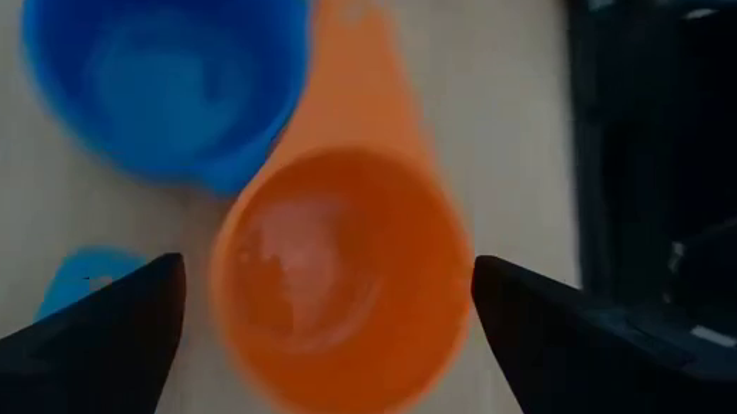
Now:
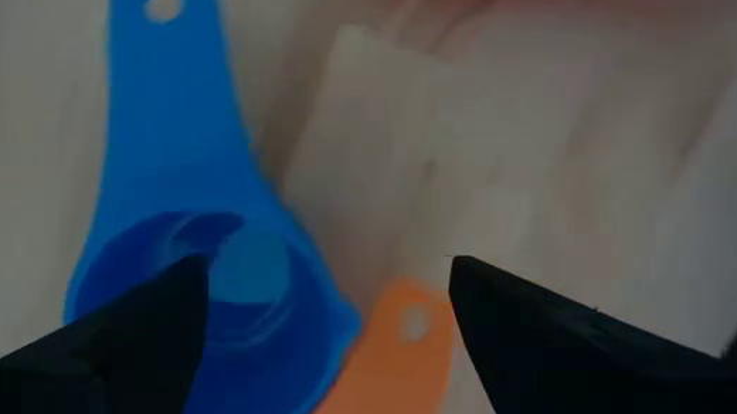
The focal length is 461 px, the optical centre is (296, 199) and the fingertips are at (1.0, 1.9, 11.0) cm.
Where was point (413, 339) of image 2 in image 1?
[356, 21]
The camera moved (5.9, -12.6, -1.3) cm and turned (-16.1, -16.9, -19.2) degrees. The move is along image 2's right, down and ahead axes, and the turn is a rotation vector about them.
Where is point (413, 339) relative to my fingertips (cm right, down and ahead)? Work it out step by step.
Same point in image 1: (356, 21)
Lens distortion: small
Corrected for the turn = (356, 21) rotated by (16.1, 16.9, 19.2) degrees = (629, -116)
Parallax in y = -116 - 339 = -455 px
Pixels from centre = -116 - 199 = -315 px
Depth = (focal length * move down - pixels from centre * move ahead) / parallax = (461 * (-12.6) - (-315) * (-1.3)) / (-455) = (-5808.6 - 409.5) / (-455) = -6218.1 / (-455) = 13.7 cm
Right of the camera = (x - centre x) * depth / focal length = (413 - 296) * 13.7 / 461 = 3.5 cm
Down from the camera = (y - centre y) * depth / focal length = (339 - 199) * 13.7 / 461 = 4.2 cm
From the fingertips = (right, down, depth) - fingertips = (3.5, 4.2, 13.7) - (1.0, 1.9, 11.0) = (2.5, 2.3, 2.7) cm
Between the fingers? no
